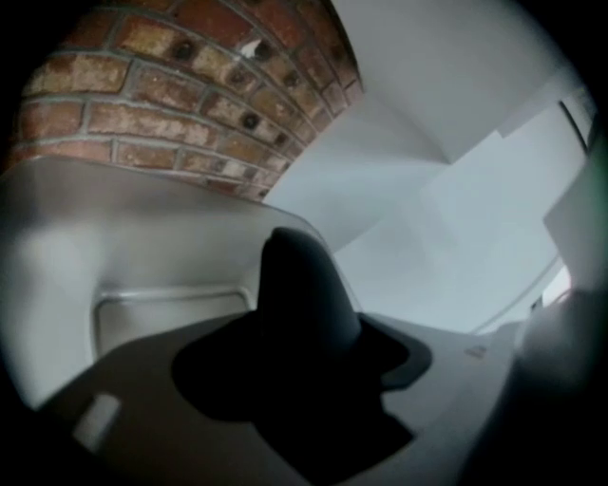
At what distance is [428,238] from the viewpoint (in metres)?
0.224

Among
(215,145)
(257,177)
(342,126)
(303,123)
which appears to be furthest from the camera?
(257,177)

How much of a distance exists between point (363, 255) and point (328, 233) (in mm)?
92

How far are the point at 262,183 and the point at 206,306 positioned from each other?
1.197 feet

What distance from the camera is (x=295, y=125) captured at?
0.960 feet

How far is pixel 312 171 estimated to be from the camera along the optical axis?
0.310 metres

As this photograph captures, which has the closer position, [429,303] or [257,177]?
[429,303]

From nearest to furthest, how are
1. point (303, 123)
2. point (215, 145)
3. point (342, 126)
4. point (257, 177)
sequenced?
point (215, 145) → point (342, 126) → point (303, 123) → point (257, 177)

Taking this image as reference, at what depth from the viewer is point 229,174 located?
30.9cm

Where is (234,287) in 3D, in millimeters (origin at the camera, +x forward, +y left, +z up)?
(296, 162, -100)

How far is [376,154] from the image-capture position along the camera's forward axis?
24.0 centimetres

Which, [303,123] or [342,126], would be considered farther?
[303,123]

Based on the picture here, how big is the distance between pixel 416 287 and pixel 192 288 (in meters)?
0.455

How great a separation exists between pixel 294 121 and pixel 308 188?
0.560 feet

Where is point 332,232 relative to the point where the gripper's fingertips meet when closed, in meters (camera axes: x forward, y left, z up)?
(0.201, -0.052, 0.077)

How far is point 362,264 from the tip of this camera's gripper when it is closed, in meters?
0.222

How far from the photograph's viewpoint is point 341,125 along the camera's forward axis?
259 millimetres

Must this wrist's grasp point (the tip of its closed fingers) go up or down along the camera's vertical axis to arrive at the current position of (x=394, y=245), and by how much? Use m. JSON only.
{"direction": "up", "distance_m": 0.049}

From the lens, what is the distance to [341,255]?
317 millimetres

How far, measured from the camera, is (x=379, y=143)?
232 mm

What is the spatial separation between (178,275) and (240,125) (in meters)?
0.305

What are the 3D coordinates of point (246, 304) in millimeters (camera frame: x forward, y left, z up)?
(301, 136, -142)

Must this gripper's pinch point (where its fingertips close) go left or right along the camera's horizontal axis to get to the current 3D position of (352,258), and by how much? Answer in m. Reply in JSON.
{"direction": "right", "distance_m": 0.097}

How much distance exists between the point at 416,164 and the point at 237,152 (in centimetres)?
36.9

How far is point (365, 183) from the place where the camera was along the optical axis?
0.262m

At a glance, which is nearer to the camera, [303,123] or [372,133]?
[372,133]

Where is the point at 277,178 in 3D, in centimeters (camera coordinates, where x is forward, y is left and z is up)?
(44.2, 9.1, 21.1)
